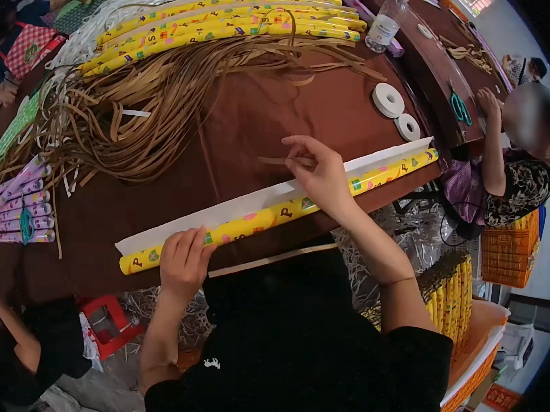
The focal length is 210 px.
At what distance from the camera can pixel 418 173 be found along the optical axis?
0.388m

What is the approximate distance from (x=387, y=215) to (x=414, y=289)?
3.314 feet

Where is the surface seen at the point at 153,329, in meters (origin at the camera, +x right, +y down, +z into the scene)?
(-0.203, 0.214, 0.271)

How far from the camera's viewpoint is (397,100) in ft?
1.270

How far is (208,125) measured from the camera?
0.343 metres

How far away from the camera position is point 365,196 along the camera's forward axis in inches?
14.28

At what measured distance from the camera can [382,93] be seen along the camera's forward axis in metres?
0.384

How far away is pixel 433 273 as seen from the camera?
0.706m

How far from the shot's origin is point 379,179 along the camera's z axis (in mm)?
356

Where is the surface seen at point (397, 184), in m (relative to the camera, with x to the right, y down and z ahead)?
(0.251, -0.044, 0.377)

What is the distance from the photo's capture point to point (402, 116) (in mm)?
394

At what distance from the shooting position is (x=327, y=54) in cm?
38.1

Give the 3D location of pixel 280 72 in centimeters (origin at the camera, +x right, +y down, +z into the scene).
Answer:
(1.7, -27.1, 36.8)
